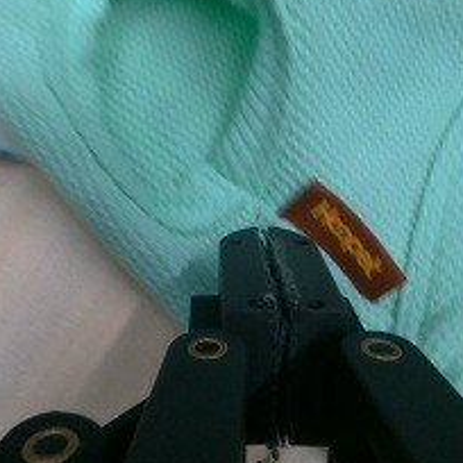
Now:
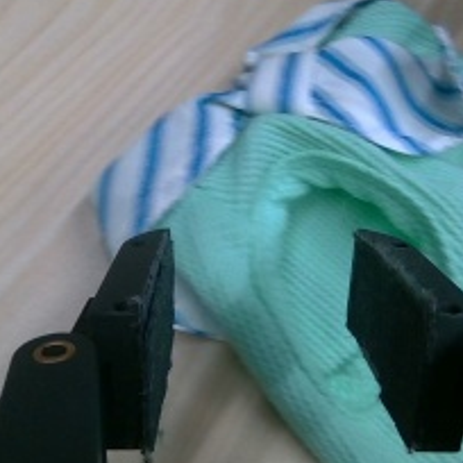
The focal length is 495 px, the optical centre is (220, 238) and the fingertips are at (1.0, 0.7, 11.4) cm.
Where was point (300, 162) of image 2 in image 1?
out of view
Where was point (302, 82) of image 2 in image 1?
out of view
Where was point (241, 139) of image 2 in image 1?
out of view
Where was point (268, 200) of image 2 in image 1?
out of view
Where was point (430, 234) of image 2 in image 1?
[268, 9]
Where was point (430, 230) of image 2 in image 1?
[269, 3]
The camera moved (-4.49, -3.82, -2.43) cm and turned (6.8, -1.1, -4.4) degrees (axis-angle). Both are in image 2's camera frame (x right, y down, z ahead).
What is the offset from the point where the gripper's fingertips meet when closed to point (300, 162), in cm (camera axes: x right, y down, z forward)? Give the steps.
In image 1: out of view, so can't triangulate
Depth by eye ≈ 14.7 cm
Right of the camera = (x - centre x) * depth / focal length = (300 - 220) * 14.7 / 495 = 2.4 cm
Down from the camera = (y - centre y) * depth / focal length = (162 - 238) * 14.7 / 495 = -2.3 cm
Offset = (right, down, depth) - fingertips = (2.4, -2.3, 14.7) - (1.0, 0.7, 11.4) = (1.4, -3.0, 3.3) cm
Between the fingers? no
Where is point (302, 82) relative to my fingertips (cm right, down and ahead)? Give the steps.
In image 1: out of view, so can't triangulate
Depth by eye ≈ 15.2 cm
Right of the camera = (x - centre x) * depth / focal length = (302 - 220) * 15.2 / 495 = 2.5 cm
Down from the camera = (y - centre y) * depth / focal length = (82 - 238) * 15.2 / 495 = -4.8 cm
Offset = (right, down, depth) - fingertips = (2.5, -4.8, 15.2) - (1.0, 0.7, 11.4) = (1.5, -5.5, 3.8) cm
Between the fingers? no
